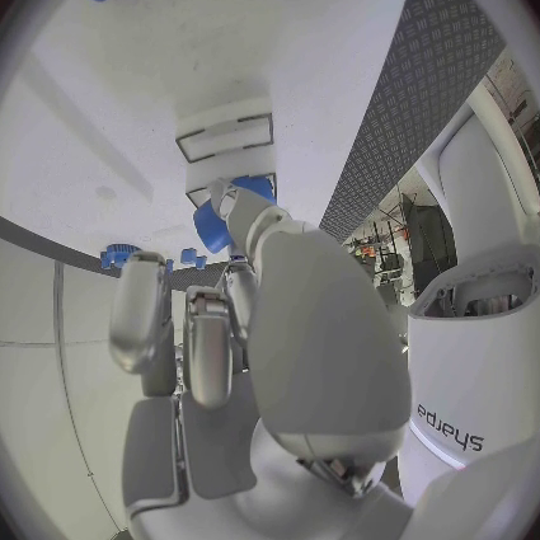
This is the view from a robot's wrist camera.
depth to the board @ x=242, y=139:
8.8 centimeters.
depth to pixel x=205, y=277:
47.3 centimeters.
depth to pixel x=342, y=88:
7.3 centimeters.
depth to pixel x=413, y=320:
17.4 centimeters.
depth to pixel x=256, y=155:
9.9 centimeters.
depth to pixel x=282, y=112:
8.7 centimeters.
